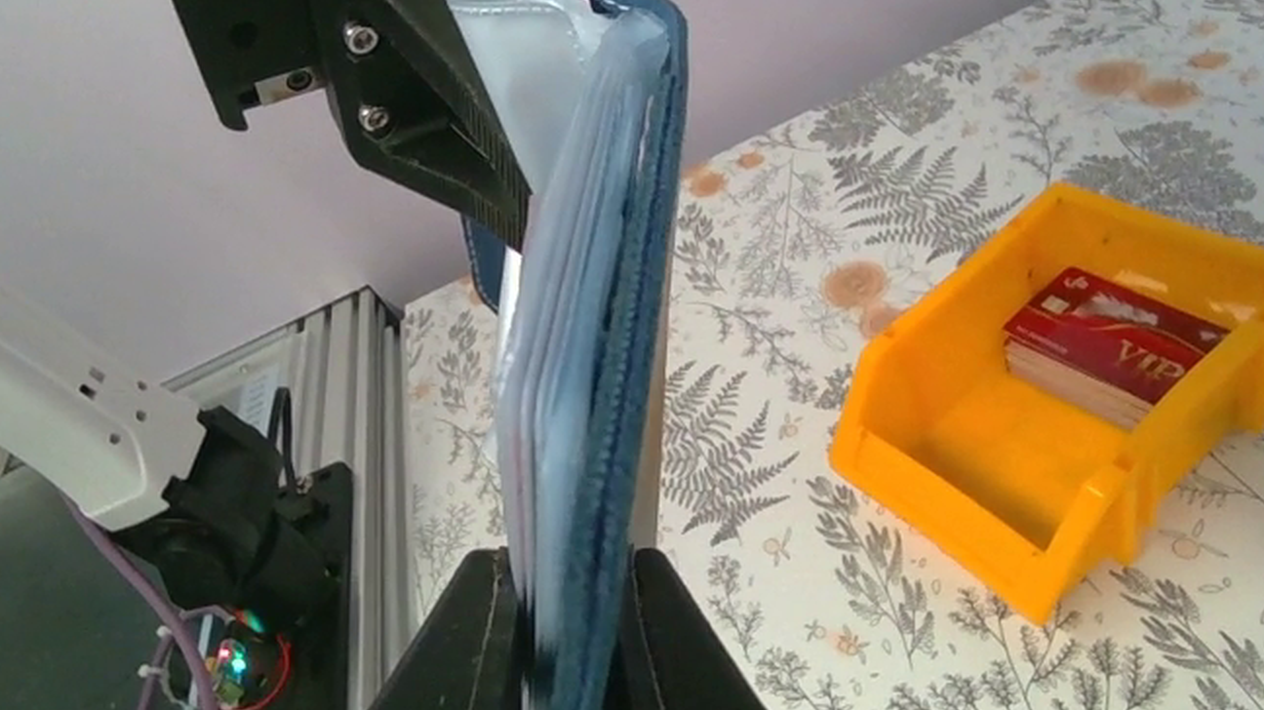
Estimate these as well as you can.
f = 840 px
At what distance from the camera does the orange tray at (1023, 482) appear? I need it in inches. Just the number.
15.9
